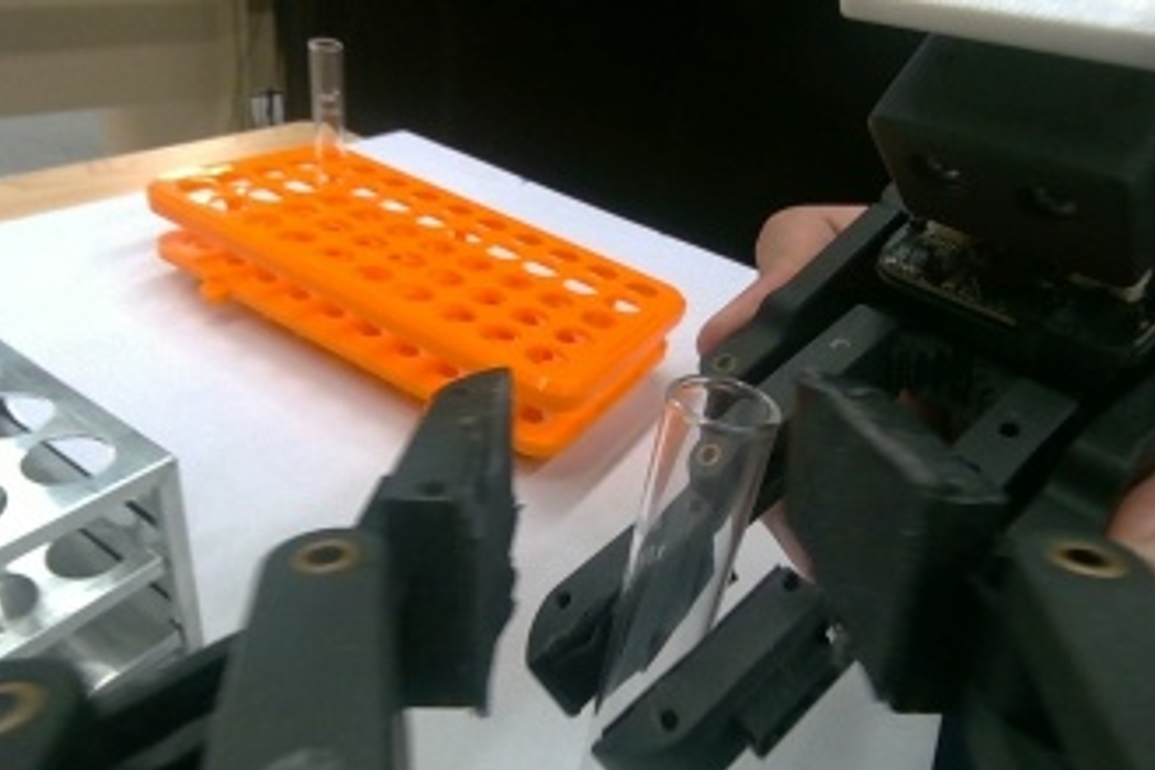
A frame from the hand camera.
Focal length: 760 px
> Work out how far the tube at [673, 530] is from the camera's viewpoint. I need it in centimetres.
Looks like 10.7cm.
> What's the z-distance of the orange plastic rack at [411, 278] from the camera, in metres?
It's 0.332m away.
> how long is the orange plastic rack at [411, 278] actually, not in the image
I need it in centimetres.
Probably 24.7cm.
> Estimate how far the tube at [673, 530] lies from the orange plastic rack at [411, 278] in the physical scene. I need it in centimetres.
Roughly 25.4cm in a straight line.
